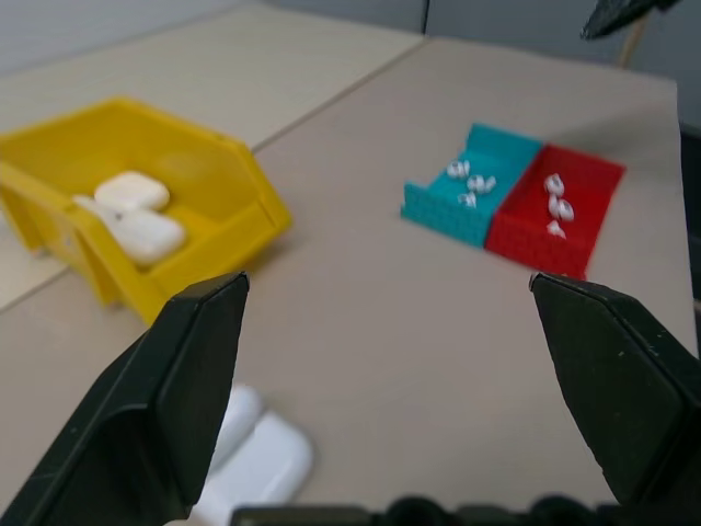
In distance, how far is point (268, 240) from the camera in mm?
277

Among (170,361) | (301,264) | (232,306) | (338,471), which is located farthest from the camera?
(301,264)

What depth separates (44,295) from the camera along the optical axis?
0.264m

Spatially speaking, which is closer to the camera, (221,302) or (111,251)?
(221,302)

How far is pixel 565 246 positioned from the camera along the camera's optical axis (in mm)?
290

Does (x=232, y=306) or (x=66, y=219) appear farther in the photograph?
(x=66, y=219)

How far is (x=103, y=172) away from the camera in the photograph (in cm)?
32.6

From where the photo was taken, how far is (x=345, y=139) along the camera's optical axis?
42.9cm

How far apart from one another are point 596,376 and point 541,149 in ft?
1.166

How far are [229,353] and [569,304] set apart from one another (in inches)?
2.73

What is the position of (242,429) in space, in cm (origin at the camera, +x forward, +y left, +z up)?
(18.6, 4.6, -7.1)

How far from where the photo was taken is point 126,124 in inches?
12.70

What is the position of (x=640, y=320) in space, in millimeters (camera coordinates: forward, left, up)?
(73, -49, -9)

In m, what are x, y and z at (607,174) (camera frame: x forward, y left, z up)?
(0.377, -0.227, 0.080)

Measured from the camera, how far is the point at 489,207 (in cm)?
35.3

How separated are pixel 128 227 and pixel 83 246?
0.255ft

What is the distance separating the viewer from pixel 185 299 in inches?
2.98

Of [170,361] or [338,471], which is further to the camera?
[338,471]

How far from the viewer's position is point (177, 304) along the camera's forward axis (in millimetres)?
75

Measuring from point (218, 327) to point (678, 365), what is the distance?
7.5cm

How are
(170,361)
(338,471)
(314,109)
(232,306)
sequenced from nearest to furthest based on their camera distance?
(170,361) < (232,306) < (338,471) < (314,109)
